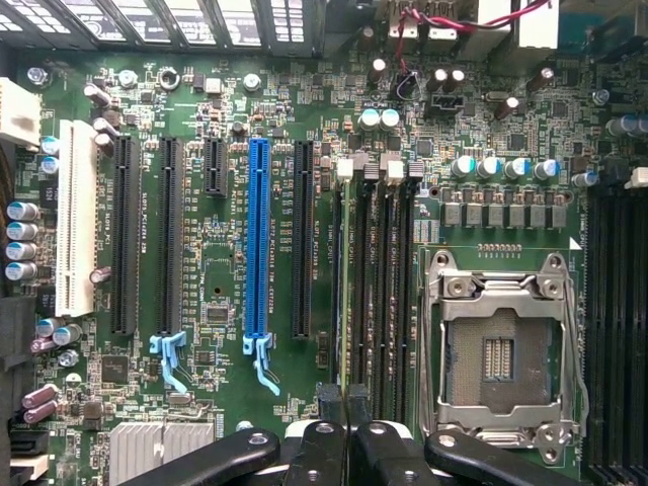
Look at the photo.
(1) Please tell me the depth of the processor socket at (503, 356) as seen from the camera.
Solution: 192 millimeters
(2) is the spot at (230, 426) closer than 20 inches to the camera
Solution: Yes
